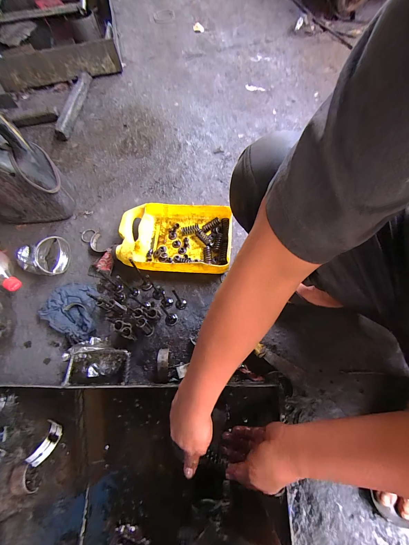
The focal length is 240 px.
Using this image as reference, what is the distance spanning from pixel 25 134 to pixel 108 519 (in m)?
1.118

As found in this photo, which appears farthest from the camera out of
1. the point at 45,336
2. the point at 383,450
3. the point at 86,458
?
the point at 45,336

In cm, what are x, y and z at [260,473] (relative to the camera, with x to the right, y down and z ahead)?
(7.3, 26.0, 30.8)

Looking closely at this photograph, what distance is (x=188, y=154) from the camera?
77.0 cm

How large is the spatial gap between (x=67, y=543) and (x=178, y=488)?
21.3cm

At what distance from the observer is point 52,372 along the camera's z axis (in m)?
0.541

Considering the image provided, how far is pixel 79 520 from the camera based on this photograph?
43.0 centimetres

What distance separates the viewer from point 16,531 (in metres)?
0.428

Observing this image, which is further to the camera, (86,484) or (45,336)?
(45,336)

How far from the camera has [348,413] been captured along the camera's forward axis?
0.481m

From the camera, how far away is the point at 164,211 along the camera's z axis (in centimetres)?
65.9

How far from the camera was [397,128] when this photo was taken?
0.126 meters

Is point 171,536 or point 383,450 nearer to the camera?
point 383,450

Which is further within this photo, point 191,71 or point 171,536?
point 191,71

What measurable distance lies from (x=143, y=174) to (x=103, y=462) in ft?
2.424

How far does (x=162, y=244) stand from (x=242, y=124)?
521mm

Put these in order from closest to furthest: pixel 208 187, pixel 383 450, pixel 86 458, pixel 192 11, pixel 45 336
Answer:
pixel 383 450 → pixel 86 458 → pixel 45 336 → pixel 208 187 → pixel 192 11

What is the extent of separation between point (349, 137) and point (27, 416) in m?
0.699

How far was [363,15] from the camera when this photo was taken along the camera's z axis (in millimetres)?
1053

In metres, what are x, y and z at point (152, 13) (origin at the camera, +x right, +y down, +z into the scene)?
(-0.232, -1.146, 1.054)

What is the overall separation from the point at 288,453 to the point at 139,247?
1.701 feet

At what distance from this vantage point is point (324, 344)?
545mm

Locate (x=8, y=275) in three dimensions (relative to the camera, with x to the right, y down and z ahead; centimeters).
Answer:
(-49.5, 0.7, 60.2)
